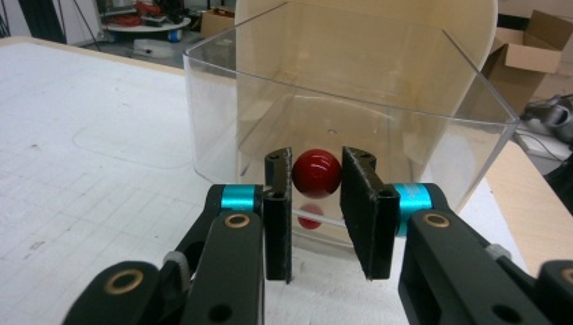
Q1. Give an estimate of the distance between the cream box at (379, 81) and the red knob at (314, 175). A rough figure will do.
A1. I get 0.23 m.

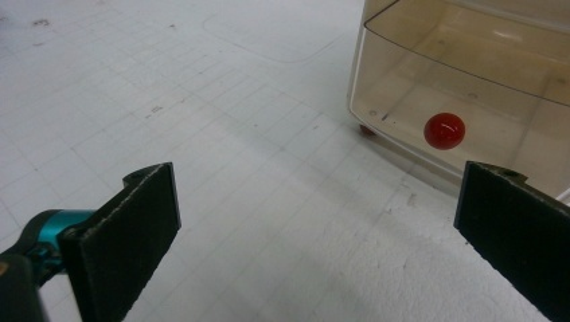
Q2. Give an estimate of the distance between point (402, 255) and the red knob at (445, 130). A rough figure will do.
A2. I get 0.07 m.

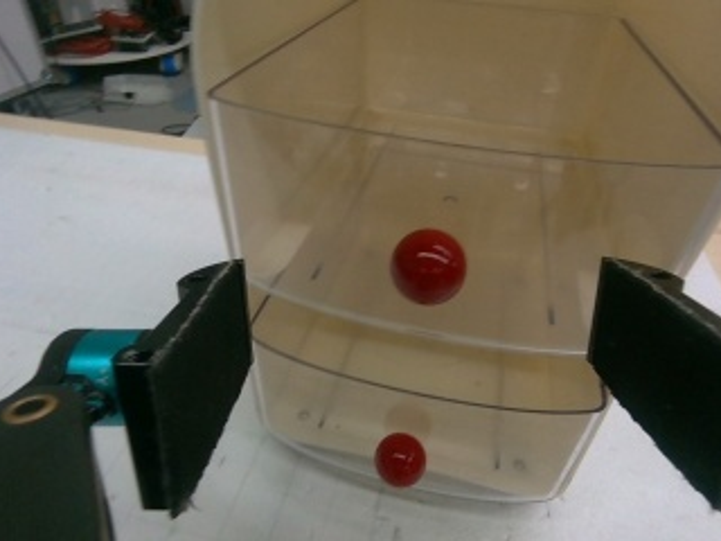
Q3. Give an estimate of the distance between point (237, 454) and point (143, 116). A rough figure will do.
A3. I get 2.31 m.

